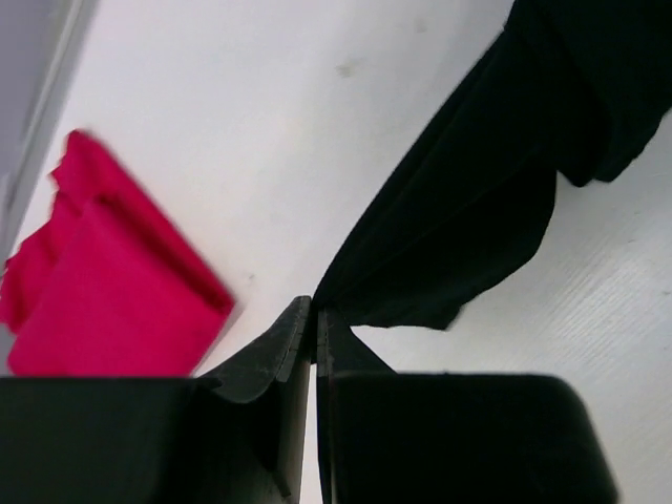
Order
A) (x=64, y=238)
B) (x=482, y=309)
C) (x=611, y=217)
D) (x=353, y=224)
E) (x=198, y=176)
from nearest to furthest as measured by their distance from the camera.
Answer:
(x=611, y=217), (x=482, y=309), (x=353, y=224), (x=198, y=176), (x=64, y=238)

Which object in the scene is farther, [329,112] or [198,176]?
[198,176]

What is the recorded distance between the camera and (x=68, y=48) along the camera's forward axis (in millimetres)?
415

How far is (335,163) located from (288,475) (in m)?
0.279

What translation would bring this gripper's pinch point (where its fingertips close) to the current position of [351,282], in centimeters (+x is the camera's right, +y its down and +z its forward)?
(1.3, -0.8, 0.9)

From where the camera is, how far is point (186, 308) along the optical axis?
0.359 meters

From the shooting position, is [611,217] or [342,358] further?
[611,217]

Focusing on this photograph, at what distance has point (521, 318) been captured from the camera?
290 millimetres

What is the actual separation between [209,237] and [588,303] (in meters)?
0.311

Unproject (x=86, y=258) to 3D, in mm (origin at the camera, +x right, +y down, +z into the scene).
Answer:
(-239, 0, 398)

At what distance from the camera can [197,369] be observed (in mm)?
413

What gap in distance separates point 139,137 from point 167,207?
7.5 cm

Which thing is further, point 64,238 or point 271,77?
point 64,238

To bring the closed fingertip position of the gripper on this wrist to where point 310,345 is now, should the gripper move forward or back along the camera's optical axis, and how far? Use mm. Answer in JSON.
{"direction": "back", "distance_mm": 52}

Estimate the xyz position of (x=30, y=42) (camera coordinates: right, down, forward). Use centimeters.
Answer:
(-30.6, -22.1, 41.4)

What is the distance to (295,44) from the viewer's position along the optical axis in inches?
12.77

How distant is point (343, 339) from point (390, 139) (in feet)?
0.779

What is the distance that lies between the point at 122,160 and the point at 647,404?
0.485 m

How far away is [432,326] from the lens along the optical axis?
308mm

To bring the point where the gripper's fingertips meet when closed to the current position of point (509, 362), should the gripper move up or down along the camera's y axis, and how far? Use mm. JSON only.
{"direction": "down", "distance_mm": 59}

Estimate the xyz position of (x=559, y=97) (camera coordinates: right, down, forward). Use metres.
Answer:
(0.137, -0.098, 0.245)

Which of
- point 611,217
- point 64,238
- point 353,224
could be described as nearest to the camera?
point 611,217

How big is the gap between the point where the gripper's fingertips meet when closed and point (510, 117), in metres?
0.175

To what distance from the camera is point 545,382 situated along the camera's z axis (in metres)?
0.035

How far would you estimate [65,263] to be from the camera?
0.419 metres

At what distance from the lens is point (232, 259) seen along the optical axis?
37.7 centimetres
